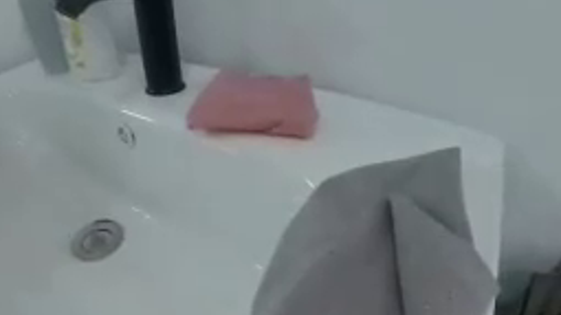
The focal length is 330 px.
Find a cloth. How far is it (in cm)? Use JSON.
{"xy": [236, 102], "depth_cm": 29.3}
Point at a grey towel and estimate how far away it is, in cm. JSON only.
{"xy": [377, 258], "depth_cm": 16.6}
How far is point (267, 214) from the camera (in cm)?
27.2
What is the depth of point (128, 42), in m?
0.445
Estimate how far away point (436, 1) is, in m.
0.261
